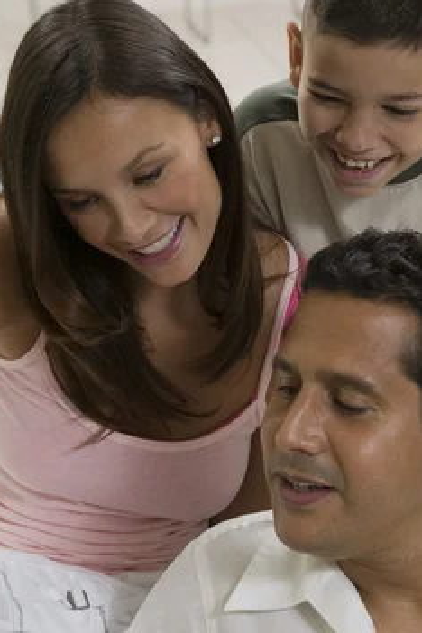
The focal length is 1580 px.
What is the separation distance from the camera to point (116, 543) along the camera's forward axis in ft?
6.30

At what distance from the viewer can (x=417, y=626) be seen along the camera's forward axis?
1533mm

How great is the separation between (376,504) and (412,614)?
16 centimetres

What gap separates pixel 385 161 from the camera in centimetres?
191

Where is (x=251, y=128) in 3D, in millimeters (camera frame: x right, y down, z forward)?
(53, -245, 2071)

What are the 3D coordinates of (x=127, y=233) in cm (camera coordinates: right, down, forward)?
(-9, -9, 165)

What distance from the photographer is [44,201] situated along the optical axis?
166cm

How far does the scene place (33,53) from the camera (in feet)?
5.40

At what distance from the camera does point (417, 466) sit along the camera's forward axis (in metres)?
1.47

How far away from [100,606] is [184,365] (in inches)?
12.0

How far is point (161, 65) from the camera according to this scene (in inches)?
65.4

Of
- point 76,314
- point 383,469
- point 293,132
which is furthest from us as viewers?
point 293,132

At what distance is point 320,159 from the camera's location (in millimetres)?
1964

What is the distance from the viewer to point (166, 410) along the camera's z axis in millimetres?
1858

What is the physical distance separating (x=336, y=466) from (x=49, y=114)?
475 millimetres

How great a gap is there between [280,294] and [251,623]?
490mm

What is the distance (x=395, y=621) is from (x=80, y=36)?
676 mm

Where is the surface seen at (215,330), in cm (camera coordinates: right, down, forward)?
(1, 2, 191)

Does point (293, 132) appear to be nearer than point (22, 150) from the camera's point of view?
No

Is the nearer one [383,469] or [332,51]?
[383,469]

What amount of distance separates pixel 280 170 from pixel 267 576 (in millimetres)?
661

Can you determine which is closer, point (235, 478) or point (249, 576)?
point (249, 576)

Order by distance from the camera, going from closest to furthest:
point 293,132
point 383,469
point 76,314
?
1. point 383,469
2. point 76,314
3. point 293,132
